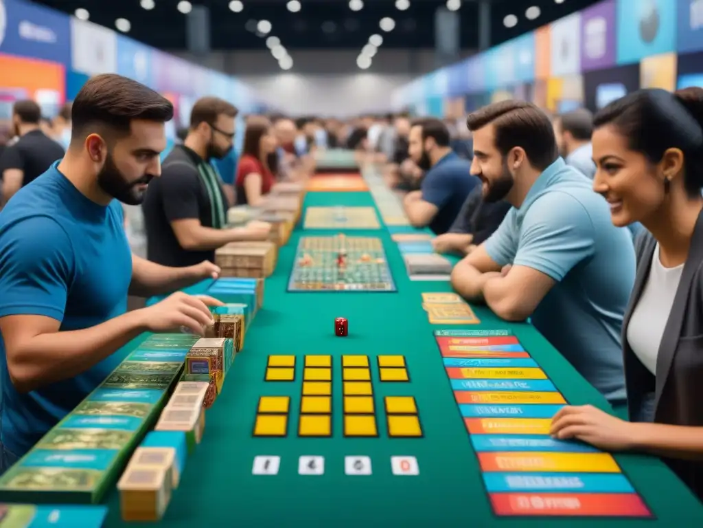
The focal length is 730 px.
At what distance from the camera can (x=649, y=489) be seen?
1360 mm

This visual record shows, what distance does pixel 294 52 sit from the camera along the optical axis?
2994 centimetres

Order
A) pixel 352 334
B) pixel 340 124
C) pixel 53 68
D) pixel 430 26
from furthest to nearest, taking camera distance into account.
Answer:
1. pixel 430 26
2. pixel 340 124
3. pixel 53 68
4. pixel 352 334

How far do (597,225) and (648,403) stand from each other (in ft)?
2.21

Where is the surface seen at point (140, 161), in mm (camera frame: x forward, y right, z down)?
(1902, -547, -264)

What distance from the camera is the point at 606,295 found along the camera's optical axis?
2500mm

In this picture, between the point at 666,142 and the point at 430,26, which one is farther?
the point at 430,26

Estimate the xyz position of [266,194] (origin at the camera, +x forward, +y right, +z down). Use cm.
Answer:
(641, -74, -60)

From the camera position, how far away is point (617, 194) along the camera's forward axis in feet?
5.76

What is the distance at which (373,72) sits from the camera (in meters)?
30.6

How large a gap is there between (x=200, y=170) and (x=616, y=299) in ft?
6.77

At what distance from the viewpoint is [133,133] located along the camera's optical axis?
1868 mm

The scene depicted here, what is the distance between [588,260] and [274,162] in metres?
5.45

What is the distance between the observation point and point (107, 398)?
1.65m

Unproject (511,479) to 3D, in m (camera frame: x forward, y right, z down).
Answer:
(1.38, 0.30, 0.41)

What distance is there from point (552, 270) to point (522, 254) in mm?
128

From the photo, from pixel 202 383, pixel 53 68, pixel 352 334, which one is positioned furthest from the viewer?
pixel 53 68

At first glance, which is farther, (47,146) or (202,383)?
(47,146)

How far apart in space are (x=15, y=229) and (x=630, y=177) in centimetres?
143

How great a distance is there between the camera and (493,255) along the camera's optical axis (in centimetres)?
295

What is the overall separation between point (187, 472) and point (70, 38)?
19.4 ft

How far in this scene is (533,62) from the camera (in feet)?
29.1

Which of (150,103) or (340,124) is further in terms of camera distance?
(340,124)
